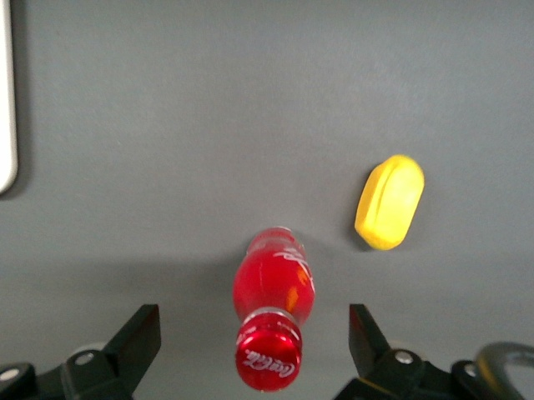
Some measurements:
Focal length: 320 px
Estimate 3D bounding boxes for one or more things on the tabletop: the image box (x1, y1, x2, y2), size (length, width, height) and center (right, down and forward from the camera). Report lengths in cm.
red soda bottle: [234, 227, 315, 392], [4.5, 3.9, 18.4], [0.5, 4.8, 21.9] cm
yellow plastic object: [355, 155, 424, 250], [8.2, 4.3, 3.7], [10.6, 0.1, 28.9] cm

